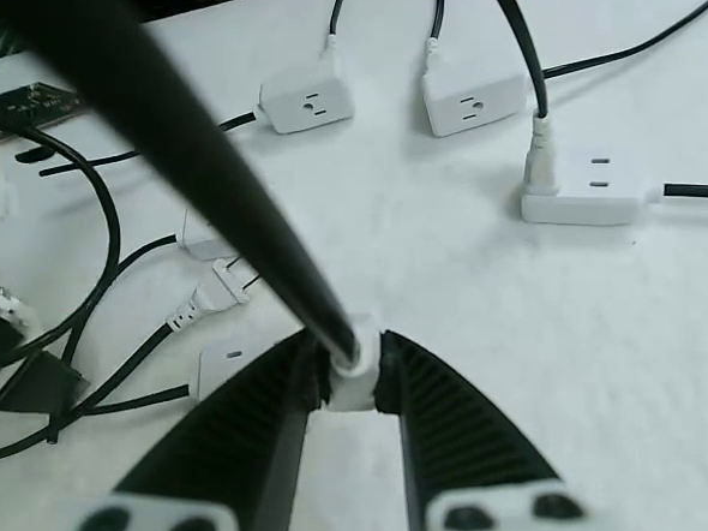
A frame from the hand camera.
The camera sees the spot at pixel column 33, row 400 at a depth of 0.251 meters.
Measured point to point, the end socket block at pixel column 586, row 194 and the white worktop at pixel column 653, row 375 are 0.078 meters apart.
The free socket at pixel column 304, row 102 lies at roughly 0.296 meters from the camera.
Of the end socket block at pixel column 586, row 194 and the white two-prong plug at pixel column 352, row 387, the camera is closer to the white two-prong plug.
The range from the camera to the spot at pixel column 419, row 256 is 0.256 meters.
The range from the camera to the white worktop at pixel column 653, row 375 is 0.205 meters.
The range from the camera to the spot at pixel column 601, row 101 is 0.269 meters.
The spot at pixel column 472, row 502 sits 0.078 meters from the camera.
